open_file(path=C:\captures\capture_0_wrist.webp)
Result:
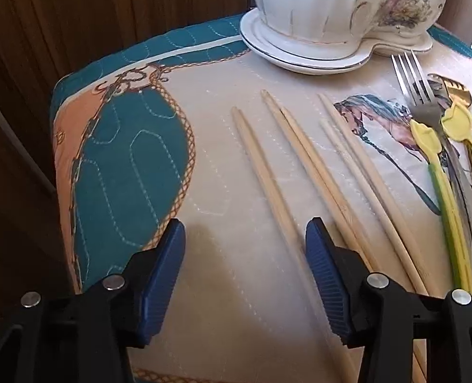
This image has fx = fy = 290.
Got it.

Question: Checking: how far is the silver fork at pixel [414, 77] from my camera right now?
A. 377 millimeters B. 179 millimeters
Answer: B. 179 millimeters

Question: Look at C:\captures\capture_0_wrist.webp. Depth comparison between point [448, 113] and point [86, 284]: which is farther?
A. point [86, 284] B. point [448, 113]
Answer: B. point [448, 113]

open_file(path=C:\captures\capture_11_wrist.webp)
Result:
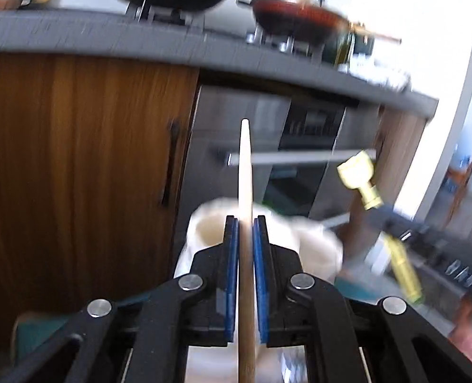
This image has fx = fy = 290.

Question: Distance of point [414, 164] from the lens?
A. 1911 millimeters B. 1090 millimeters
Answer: B. 1090 millimeters

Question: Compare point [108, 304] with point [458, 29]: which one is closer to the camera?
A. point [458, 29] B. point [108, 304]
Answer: B. point [108, 304]

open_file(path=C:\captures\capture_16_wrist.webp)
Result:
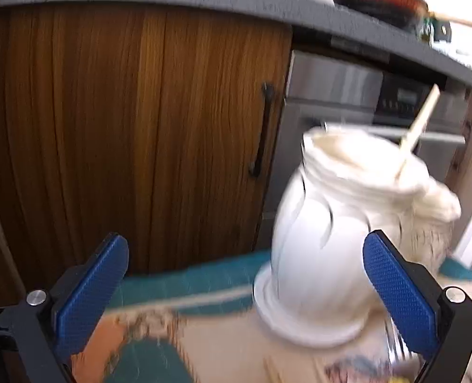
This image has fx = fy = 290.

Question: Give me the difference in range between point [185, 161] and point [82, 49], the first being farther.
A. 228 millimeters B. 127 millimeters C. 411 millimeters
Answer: B. 127 millimeters

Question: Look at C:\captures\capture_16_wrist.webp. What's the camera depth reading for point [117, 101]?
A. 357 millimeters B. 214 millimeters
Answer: A. 357 millimeters

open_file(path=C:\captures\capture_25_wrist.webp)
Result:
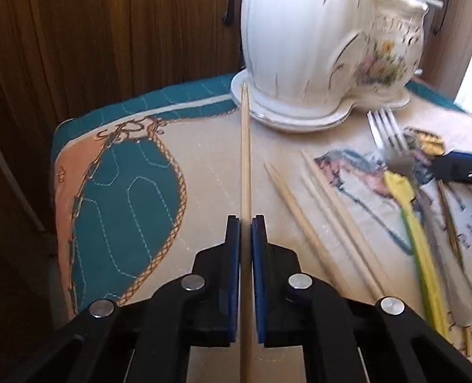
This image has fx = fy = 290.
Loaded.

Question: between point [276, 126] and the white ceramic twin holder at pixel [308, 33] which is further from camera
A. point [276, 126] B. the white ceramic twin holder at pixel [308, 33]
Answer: A. point [276, 126]

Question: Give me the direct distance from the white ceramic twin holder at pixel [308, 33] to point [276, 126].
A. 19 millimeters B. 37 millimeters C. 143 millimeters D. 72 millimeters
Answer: D. 72 millimeters

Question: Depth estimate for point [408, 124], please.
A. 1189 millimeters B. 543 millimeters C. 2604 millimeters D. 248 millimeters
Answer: D. 248 millimeters

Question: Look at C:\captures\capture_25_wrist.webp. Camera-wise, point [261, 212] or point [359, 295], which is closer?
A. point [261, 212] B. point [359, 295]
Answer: B. point [359, 295]

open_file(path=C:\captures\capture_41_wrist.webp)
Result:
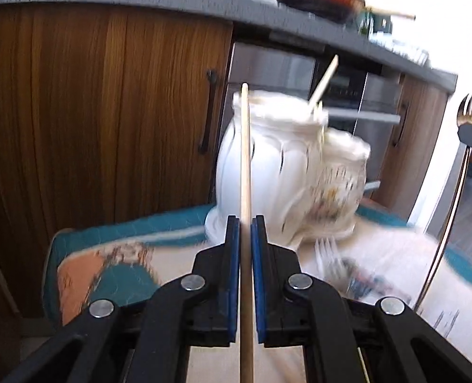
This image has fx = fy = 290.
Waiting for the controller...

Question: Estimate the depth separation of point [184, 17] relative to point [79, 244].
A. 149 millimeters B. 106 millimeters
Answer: A. 149 millimeters

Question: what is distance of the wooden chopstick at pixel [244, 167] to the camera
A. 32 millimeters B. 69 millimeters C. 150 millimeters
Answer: C. 150 millimeters

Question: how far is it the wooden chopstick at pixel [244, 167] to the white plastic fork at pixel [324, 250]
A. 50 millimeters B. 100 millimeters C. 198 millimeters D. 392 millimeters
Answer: C. 198 millimeters

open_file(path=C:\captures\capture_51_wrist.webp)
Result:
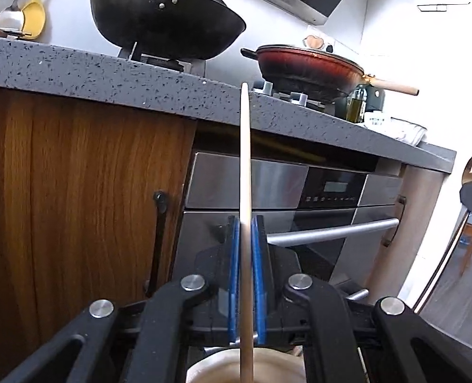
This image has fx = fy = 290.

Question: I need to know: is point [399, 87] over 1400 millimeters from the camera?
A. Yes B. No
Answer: B. No

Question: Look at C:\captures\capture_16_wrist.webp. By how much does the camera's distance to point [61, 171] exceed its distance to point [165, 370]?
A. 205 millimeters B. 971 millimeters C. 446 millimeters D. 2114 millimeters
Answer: A. 205 millimeters

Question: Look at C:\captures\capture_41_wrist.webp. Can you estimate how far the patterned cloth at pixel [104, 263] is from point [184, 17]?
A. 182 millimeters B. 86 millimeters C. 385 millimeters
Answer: C. 385 millimeters

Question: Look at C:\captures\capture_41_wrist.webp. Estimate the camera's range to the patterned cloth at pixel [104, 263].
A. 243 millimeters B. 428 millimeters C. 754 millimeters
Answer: A. 243 millimeters

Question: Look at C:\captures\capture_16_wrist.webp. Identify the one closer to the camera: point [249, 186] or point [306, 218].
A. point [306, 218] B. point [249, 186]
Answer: A. point [306, 218]

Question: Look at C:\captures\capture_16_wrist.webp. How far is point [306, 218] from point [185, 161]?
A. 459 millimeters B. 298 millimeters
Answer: B. 298 millimeters

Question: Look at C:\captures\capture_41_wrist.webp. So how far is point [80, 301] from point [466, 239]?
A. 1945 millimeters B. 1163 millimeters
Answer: A. 1945 millimeters

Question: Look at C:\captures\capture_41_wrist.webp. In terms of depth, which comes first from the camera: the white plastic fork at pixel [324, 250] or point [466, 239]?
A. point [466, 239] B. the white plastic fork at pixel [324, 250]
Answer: B. the white plastic fork at pixel [324, 250]

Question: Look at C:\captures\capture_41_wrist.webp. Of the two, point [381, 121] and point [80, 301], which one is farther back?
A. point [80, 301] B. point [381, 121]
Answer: B. point [381, 121]

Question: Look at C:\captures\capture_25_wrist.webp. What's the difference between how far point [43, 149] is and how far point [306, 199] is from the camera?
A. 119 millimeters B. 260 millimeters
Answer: B. 260 millimeters

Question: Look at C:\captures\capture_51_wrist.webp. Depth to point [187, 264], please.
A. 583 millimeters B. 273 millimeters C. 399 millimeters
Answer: C. 399 millimeters

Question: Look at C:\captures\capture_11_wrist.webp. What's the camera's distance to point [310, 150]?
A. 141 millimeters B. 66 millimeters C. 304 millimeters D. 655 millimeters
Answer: D. 655 millimeters

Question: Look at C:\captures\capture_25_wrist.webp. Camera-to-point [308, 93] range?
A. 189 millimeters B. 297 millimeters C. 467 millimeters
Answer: A. 189 millimeters

